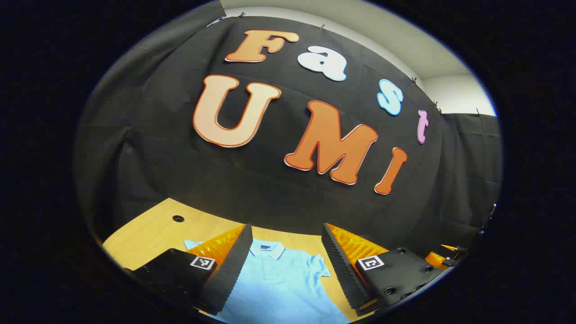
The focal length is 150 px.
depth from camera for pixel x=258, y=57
It's about 45.3 centimetres away.
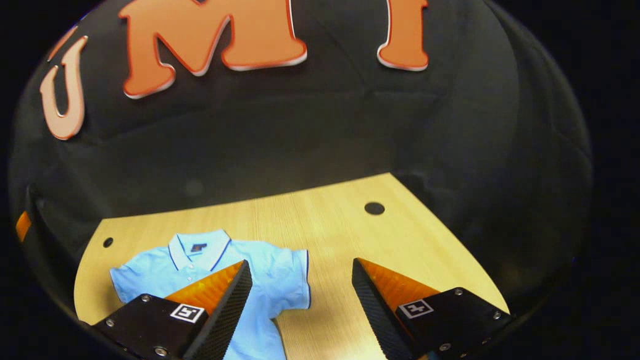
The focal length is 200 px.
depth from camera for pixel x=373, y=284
It's about 10.3 centimetres away.
